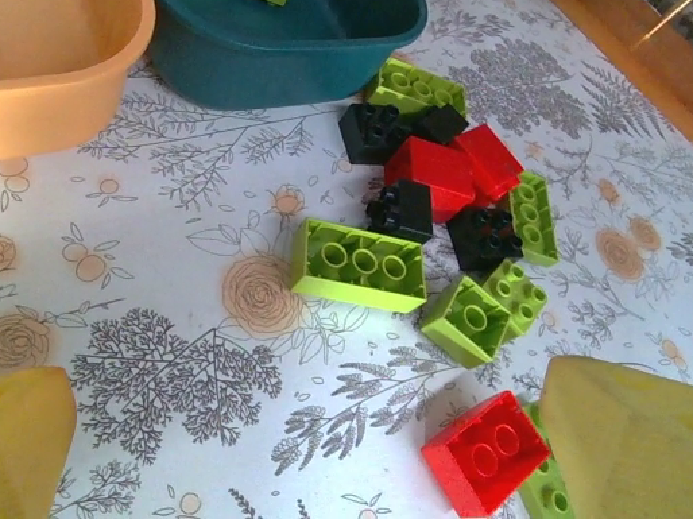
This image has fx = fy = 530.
**Printing this photo line by line beginning at the top, would the red brick at (484,453) start printing earlier than the lime brick at (359,263)?**
no

**Seen from the camera, would moving leftward make the gripper's sideways miss of the red brick at (484,453) worse?**
yes

**A curtain is lowered over the photo from its top edge. Which of the red brick at (484,453) or the lime brick at (359,263) gets covered first?**
the lime brick

**A cursor meant for the red brick at (484,453) was placed on the lime brick at (359,263) by mistake. Which direction, as seen in this photo, corrects it: right or left?**
right

